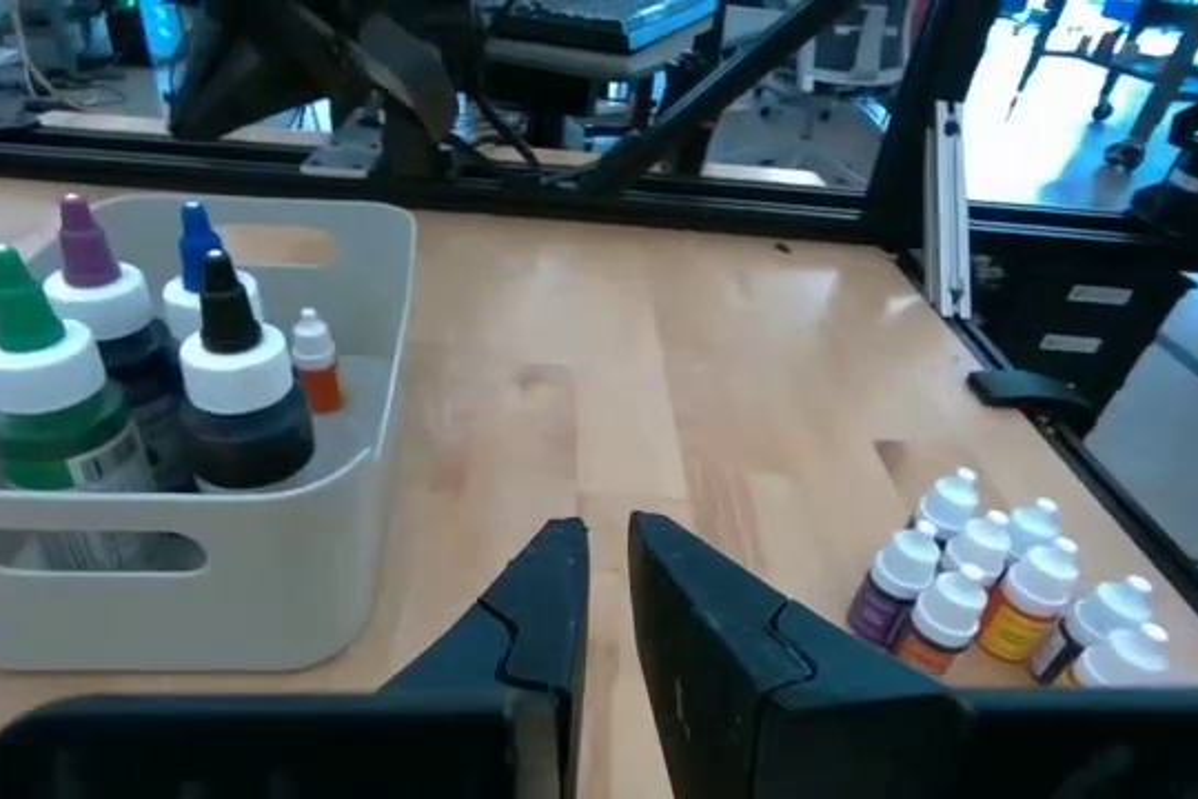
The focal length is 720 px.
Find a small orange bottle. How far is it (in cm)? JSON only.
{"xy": [311, 351], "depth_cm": 29.8}
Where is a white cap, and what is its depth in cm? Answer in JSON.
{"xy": [38, 380], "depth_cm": 18.1}
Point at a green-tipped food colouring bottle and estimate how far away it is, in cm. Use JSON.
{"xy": [58, 429], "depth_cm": 18.7}
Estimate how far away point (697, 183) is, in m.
0.567
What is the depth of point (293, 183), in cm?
52.7
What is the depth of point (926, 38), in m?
0.462
